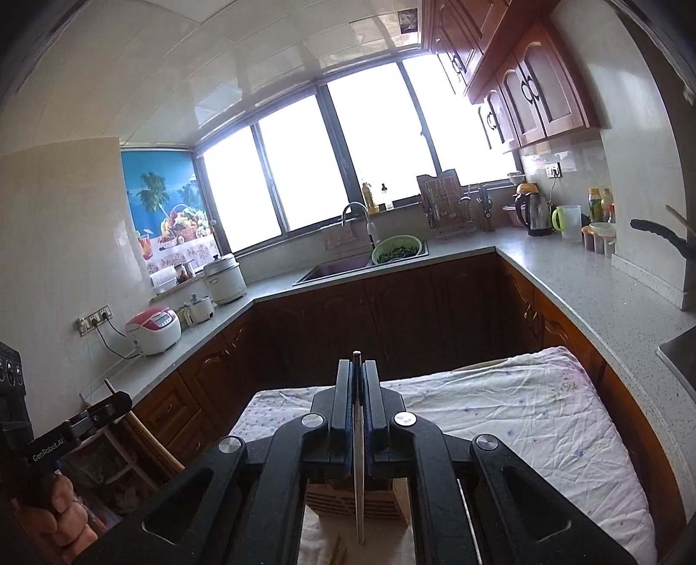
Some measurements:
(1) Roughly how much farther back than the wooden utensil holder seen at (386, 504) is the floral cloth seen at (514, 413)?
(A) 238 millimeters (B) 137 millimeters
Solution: B
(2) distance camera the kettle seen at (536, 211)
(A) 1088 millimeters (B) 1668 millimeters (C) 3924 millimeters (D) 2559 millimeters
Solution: A
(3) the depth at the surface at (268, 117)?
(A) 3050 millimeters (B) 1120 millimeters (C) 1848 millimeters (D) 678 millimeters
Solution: C
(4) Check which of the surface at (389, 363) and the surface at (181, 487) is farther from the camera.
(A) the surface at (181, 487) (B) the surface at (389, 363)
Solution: B
